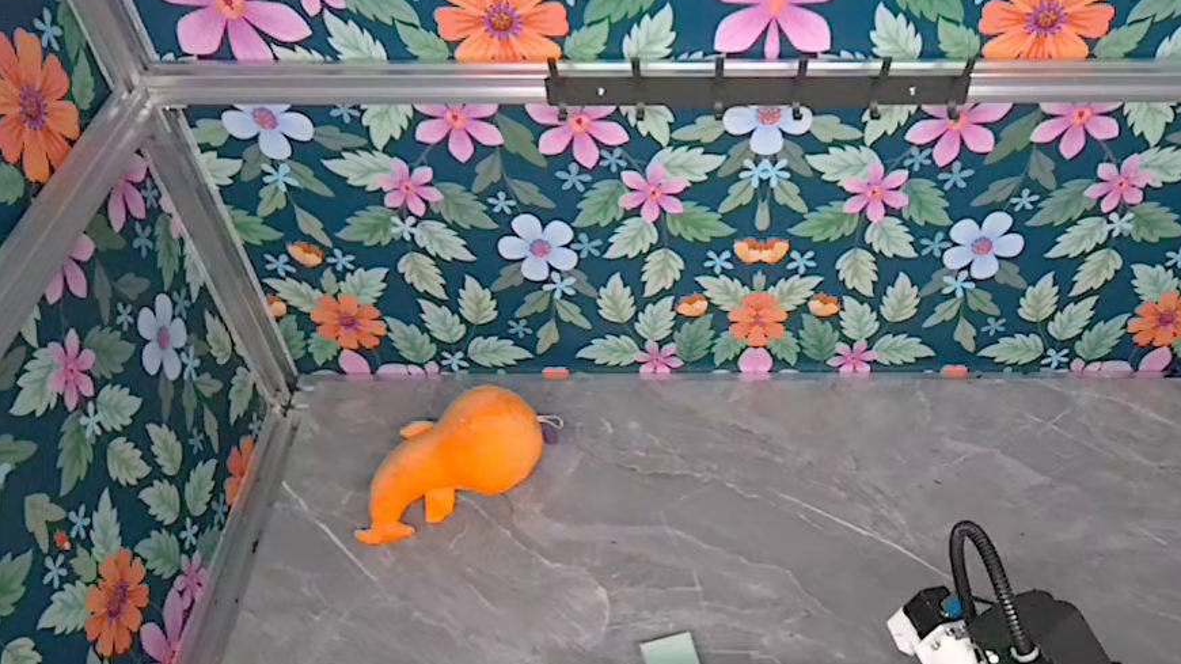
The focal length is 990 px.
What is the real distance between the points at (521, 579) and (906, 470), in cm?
45.1
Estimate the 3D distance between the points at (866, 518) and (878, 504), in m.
0.027
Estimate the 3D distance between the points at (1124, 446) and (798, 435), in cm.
37.9
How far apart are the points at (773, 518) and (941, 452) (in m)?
0.221
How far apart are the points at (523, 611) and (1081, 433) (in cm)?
67.8
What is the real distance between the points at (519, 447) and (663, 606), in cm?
24.1
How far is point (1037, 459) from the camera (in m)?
1.154
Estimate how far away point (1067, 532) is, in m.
1.089
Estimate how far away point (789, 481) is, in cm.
113.2
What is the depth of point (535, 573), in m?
1.050
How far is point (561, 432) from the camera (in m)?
1.148
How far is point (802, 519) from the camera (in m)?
1.098
